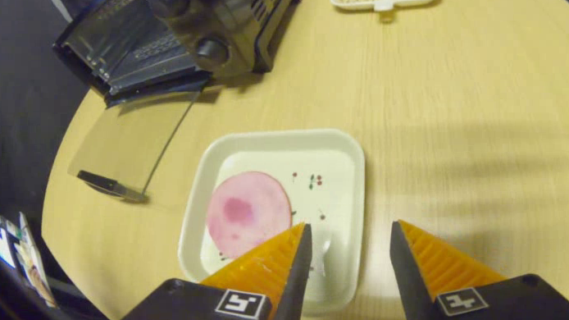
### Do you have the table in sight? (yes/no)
Yes.

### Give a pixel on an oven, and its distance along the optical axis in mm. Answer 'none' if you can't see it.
(179, 20), 195 millimetres

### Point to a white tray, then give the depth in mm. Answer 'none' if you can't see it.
(343, 152), 192 millimetres

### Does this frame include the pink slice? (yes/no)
Yes.

